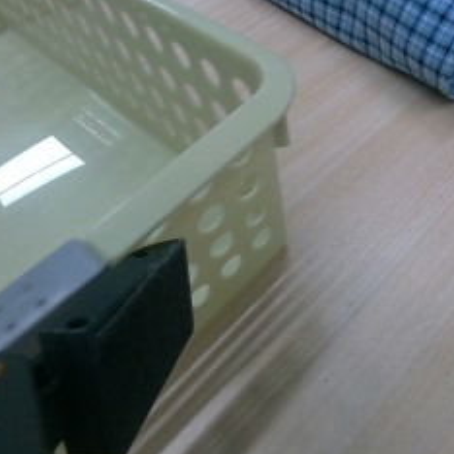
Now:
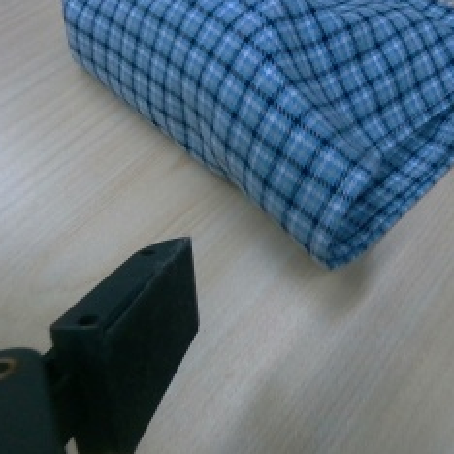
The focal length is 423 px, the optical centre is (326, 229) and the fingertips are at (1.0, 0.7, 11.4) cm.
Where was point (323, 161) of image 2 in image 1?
out of view
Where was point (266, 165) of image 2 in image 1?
[413, 17]
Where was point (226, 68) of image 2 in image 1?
out of view
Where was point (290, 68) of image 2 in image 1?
out of view
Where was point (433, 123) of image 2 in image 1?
out of view
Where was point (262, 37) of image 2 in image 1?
out of view
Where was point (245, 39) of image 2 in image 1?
out of view
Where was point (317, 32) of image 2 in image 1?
out of view
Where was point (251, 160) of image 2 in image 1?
[401, 16]
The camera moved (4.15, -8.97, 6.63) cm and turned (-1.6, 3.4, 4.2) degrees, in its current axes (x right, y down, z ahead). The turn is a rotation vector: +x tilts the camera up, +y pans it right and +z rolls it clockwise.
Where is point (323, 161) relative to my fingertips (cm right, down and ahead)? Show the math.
In image 1: out of view, so can't triangulate
Depth ≈ 12.6 cm
Right of the camera = (x - centre x) · depth / focal length = (323 - 326) · 12.6 / 423 = -0.1 cm
Down from the camera = (y - centre y) · depth / focal length = (161 - 229) · 12.6 / 423 = -2.0 cm
From the fingertips = (right, down, depth) - fingertips = (-0.1, -2.0, 12.6) - (1.0, 0.7, 11.4) = (-1.1, -2.7, 1.2) cm
Between the fingers? no
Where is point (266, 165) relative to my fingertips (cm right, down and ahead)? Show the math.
In image 1: (413, 17)
Lens distortion: small
Without the rotation = (413, 17) rotated by (1.6, -3.4, -4.2) degrees = (372, -1)
Disparity in y = -1 - 165 = -166 px
Pixels from centre = -1 - 229 = -230 px
Depth = (focal length · move down - pixels from centre · move ahead) / disparity = (423 · (-8.97) - (-230) · 6.63) / (-166) = (-3794.31 - (-1524.9)) / (-166) = -2269.41 / (-166) = 13.7 cm
Right of the camera = (x - centre x) · depth / focal length = (266 - 326) · 13.7 / 423 = -1.9 cm
Down from the camera = (y - centre y) · depth / focal length = (165 - 229) · 13.7 / 423 = -2.1 cm
From the fingertips = (right, down, depth) - fingertips = (-1.9, -2.1, 13.7) - (1.0, 0.7, 11.4) = (-2.9, -2.8, 2.3) cm
Between the fingers? no
